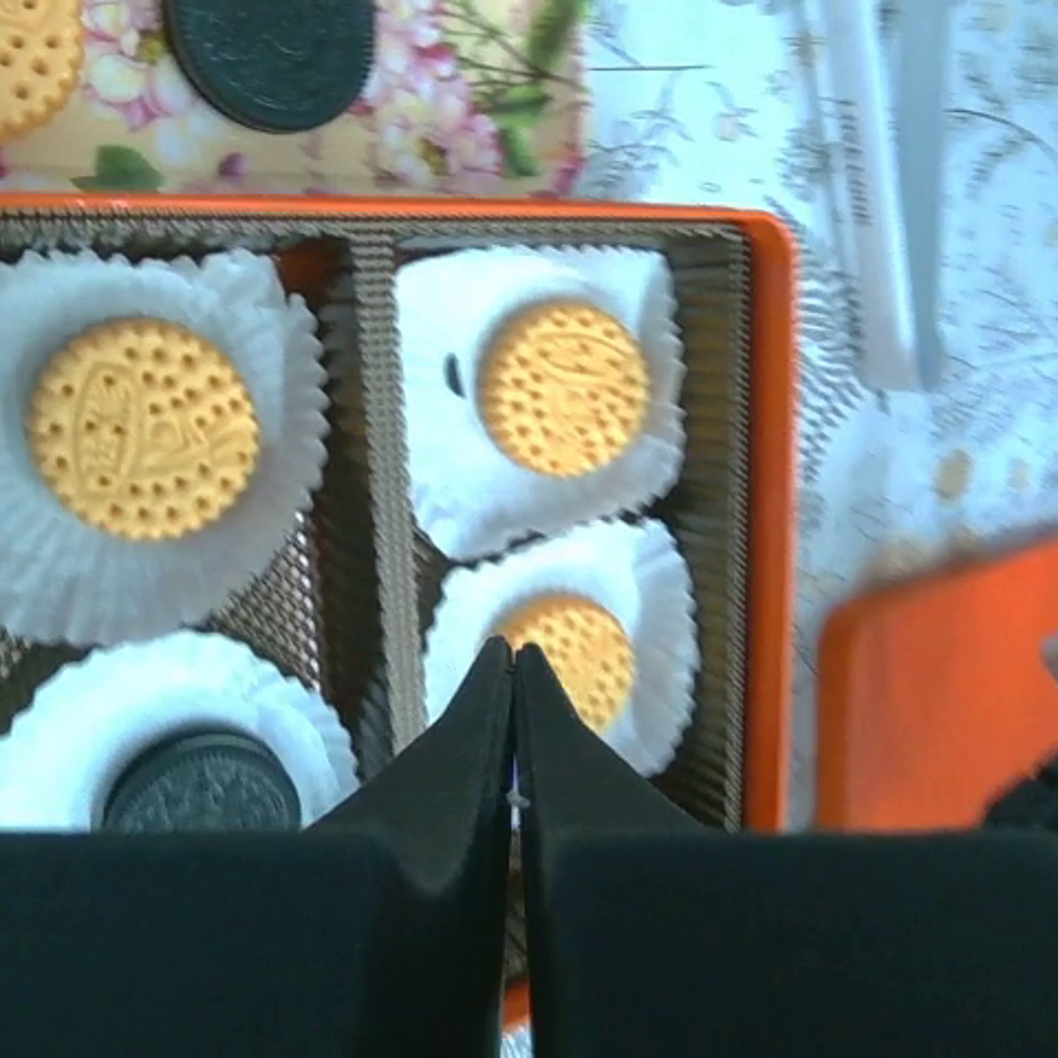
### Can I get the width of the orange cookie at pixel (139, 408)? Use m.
0.048 m

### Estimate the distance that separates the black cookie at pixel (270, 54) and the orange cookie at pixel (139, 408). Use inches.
3.3 in

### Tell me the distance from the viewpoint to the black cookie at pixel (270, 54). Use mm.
209 mm

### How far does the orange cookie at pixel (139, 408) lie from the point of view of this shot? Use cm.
20.7 cm

